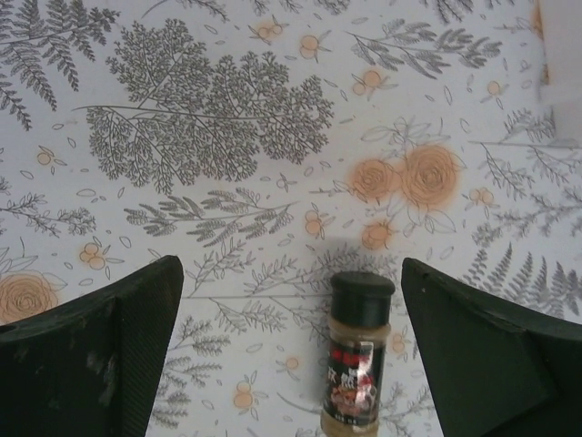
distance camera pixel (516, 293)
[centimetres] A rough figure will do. 27 cm
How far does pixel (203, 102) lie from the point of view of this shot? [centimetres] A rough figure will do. 23 cm
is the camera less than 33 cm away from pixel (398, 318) yes
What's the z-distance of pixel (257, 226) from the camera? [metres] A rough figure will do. 0.24 m
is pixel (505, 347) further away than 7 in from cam no
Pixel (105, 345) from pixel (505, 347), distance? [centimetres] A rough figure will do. 9 cm
